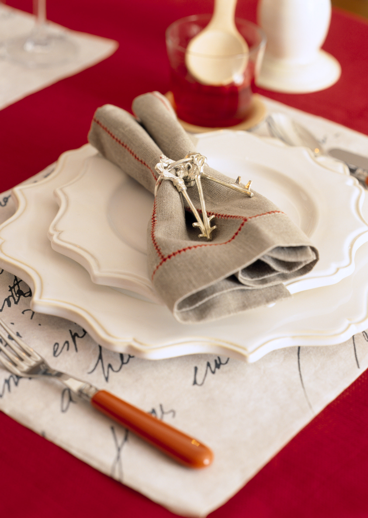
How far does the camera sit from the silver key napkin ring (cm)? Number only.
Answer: 56.8
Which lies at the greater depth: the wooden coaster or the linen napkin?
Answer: wooden coaster
